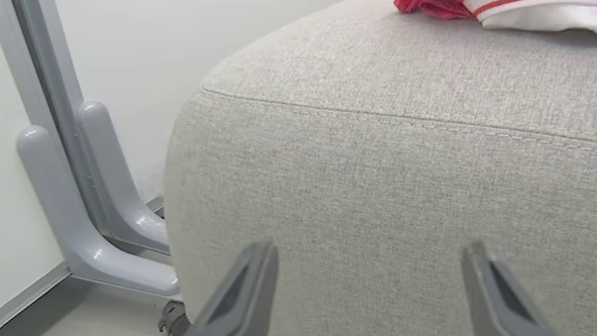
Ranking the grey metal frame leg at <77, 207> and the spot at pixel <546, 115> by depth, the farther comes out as the grey metal frame leg at <77, 207>.
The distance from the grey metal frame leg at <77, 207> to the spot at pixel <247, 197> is 14.9 inches.
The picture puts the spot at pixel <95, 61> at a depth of 24.6 inches.
